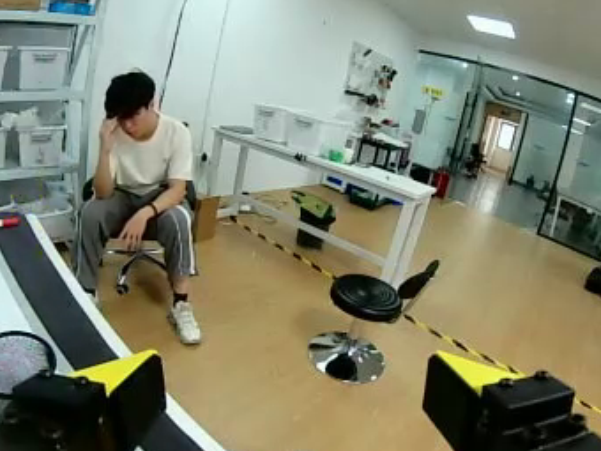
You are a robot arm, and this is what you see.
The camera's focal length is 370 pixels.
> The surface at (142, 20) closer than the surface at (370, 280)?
No
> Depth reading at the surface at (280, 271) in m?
2.47 meters
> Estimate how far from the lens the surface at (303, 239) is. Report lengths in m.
2.98 meters
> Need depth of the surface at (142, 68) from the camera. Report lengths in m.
2.49 meters
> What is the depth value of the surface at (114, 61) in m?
2.28 meters
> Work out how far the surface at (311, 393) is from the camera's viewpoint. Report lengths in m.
1.47 meters
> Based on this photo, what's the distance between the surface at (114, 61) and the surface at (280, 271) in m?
1.95 meters
